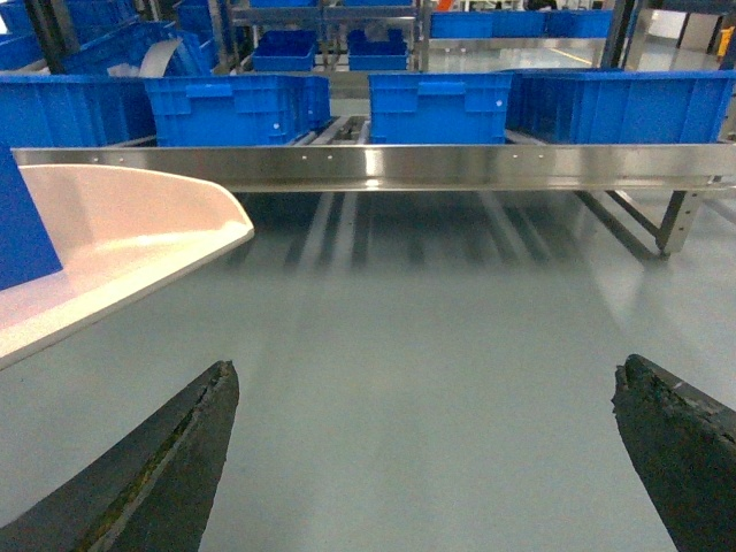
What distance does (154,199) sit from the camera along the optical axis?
0.966 feet

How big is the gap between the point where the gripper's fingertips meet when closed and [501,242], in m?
1.462

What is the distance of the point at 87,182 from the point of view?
0.291 m

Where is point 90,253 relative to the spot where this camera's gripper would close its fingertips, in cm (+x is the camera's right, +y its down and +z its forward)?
(-19.1, -4.4, 19.0)

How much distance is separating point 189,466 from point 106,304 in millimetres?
164

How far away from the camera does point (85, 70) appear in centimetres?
154.7

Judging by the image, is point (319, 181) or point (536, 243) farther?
point (536, 243)

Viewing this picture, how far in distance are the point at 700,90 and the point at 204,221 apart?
48.30 inches

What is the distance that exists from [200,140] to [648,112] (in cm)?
107.6

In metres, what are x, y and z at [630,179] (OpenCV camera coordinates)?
(0.591, -0.249, 1.067)

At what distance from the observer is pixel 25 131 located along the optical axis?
1.092 meters

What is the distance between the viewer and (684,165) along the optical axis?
106.2cm

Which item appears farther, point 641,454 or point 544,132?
point 544,132

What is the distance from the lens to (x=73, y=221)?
293 mm

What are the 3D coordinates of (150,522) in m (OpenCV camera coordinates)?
(-0.035, 0.036, 0.070)

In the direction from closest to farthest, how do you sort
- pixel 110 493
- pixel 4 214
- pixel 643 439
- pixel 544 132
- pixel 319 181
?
pixel 110 493 < pixel 643 439 < pixel 4 214 < pixel 319 181 < pixel 544 132

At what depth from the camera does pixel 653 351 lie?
102.8cm

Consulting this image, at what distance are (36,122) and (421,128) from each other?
2.973 ft

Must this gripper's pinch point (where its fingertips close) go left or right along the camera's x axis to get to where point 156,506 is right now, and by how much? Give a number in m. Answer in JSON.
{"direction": "left", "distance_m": 0.043}

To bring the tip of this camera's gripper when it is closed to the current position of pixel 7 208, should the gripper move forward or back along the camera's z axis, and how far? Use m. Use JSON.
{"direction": "forward", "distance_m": 0.150}

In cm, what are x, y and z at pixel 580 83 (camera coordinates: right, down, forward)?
(46.0, -46.1, 103.6)

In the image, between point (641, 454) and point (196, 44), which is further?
point (196, 44)

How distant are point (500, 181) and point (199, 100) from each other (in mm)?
731

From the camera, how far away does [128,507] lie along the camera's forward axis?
6.5cm

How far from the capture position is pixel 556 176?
3.444ft

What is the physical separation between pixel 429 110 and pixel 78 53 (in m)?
1.236

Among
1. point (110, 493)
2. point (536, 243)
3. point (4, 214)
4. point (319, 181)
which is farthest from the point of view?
point (536, 243)
